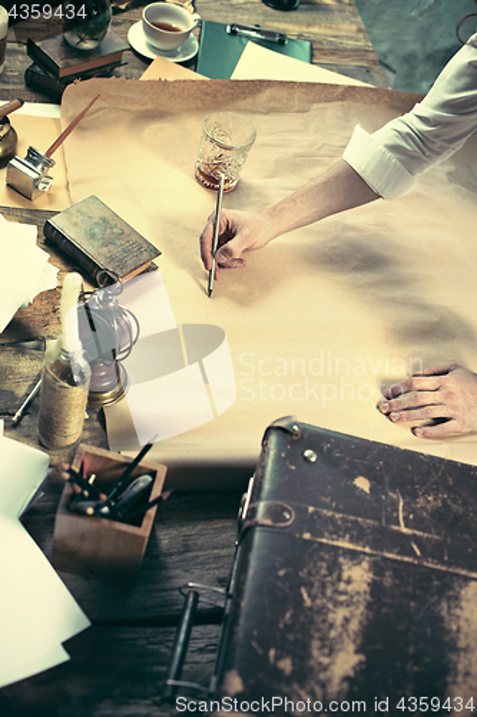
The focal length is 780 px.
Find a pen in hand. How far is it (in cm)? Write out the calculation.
Position in the image: (215, 233)
Edge pixels: (209, 296), (222, 175)
Size in the image = sqrt((222 - 209)^2 + (296 - 175)^2) = 122 px
True size: about 16.3 cm
Distance from the camera = focal length * true size / size in the image = 780 * 16.3 / 122 = 104.2 cm
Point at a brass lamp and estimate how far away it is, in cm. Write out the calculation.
Position in the image: (106, 342)
Edge pixels: (105, 288), (108, 405)
Size in the image = sqrt((108 - 105)^2 + (405 - 288)^2) = 117 px
True size: about 13.1 cm
Distance from the camera = focal length * true size / size in the image = 780 * 13.1 / 117 = 87.3 cm
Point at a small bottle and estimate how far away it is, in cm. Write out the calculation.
Position in the image: (65, 377)
Edge pixels: (59, 449), (73, 273)
Size in the image = sqrt((73 - 59)^2 + (449 - 273)^2) = 177 px
True size: about 17.9 cm
Distance from the camera = focal length * true size / size in the image = 780 * 17.9 / 177 = 78.9 cm
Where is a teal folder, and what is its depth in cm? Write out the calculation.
Position in the image: (232, 49)
Edge pixels: (199, 50), (311, 48)
Size in the image = sqrt((311 - 199)^2 + (50 - 48)^2) = 112 px
True size: about 19.5 cm
Distance from the camera = focal length * true size / size in the image = 780 * 19.5 / 112 = 135.8 cm
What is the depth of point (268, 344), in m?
1.016
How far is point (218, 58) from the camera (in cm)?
134.9
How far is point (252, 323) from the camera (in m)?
1.034
